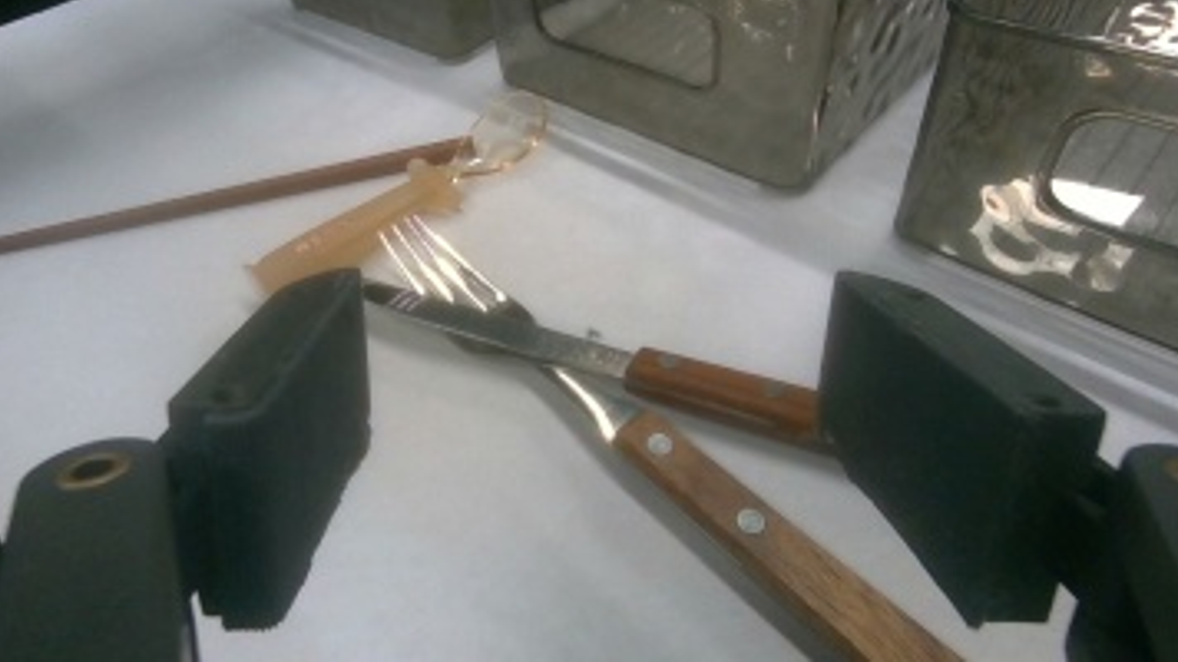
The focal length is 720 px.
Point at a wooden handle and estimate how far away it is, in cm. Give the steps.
Pixel: (818, 587)
Edge pixels: (759, 581), (798, 532)
Size in pixels = sqrt((798 - 759)^2 + (581 - 532)^2) = 63 px
Actual size ≈ 1.3 cm
Depth = focal length * actual size / size in pixels = 720 * 1.3 / 63 = 14.9 cm
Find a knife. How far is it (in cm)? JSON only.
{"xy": [736, 398], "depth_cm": 18.3}
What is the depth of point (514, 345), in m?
0.209
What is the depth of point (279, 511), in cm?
6.7
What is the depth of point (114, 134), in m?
0.345
